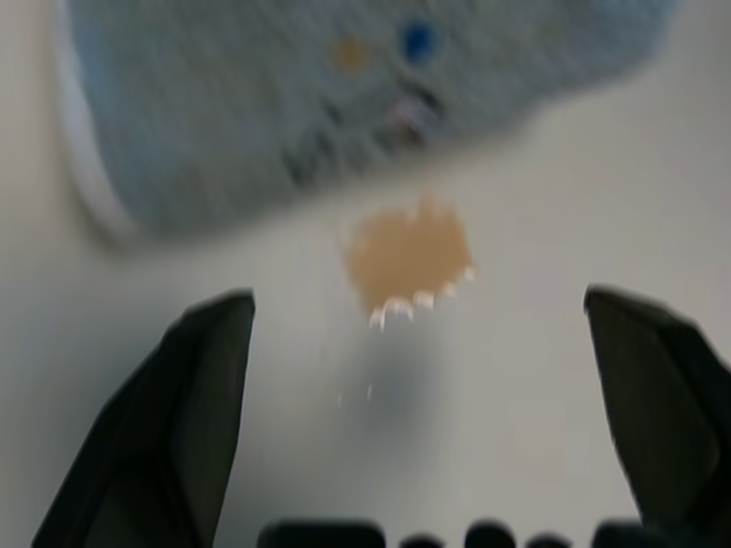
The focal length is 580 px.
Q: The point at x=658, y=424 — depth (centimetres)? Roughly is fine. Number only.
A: 9
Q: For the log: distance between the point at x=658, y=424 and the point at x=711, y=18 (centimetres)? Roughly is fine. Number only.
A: 23
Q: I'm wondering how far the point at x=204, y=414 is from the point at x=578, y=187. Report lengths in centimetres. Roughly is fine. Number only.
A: 16
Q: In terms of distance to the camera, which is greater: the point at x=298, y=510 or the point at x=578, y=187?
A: point at x=578, y=187
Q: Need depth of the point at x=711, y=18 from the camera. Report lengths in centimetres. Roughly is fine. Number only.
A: 24
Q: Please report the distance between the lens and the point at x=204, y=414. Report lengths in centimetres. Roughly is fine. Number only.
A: 9
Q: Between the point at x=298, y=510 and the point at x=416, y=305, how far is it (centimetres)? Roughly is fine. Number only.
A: 7
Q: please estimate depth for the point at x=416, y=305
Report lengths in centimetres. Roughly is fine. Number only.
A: 18
